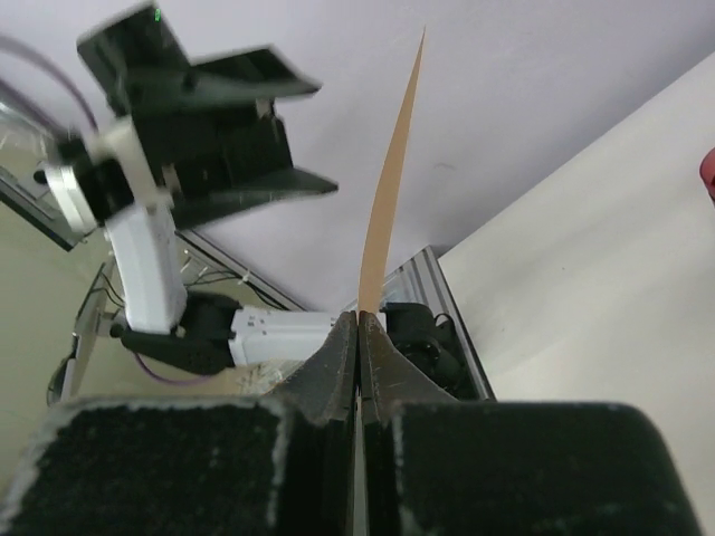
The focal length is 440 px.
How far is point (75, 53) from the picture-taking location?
61.4cm

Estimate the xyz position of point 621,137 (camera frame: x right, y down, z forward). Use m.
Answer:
(0.404, -0.207, 0.674)

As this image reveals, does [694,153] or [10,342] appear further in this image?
[10,342]

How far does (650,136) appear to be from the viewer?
63.6 cm

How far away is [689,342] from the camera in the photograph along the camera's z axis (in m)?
0.442

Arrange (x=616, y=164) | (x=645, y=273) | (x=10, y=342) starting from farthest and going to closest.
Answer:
1. (x=10, y=342)
2. (x=616, y=164)
3. (x=645, y=273)

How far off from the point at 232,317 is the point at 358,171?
14.02 inches

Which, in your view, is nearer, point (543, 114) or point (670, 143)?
point (670, 143)

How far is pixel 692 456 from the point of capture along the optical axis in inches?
15.31

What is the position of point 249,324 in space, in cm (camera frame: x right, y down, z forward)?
(-14.0, 6.7, 54.2)

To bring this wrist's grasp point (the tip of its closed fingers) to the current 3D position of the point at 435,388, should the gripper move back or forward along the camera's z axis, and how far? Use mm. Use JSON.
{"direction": "back", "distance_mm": 66}

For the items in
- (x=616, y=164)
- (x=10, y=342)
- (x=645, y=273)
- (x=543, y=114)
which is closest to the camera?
(x=645, y=273)

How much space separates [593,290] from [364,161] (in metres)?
0.415

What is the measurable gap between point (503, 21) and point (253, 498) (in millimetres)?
756

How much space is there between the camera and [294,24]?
0.626 meters

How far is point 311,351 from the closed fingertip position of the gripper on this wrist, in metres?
0.410

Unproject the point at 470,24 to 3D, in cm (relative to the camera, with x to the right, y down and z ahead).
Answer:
(16.1, -36.6, 64.2)

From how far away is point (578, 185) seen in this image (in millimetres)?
682

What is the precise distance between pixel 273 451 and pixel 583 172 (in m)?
0.767

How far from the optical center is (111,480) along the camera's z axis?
30 mm

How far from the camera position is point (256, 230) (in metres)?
0.824

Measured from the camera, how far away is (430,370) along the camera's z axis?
1.824ft

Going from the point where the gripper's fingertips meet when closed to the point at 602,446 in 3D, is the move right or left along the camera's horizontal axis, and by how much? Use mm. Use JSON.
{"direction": "right", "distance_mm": 19}

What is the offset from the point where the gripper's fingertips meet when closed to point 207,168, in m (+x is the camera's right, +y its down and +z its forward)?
(-0.108, -0.089, 0.157)

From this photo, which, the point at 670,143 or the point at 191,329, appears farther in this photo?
the point at 670,143

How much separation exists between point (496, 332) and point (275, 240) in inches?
17.40

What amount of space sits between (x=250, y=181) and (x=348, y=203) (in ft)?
1.630
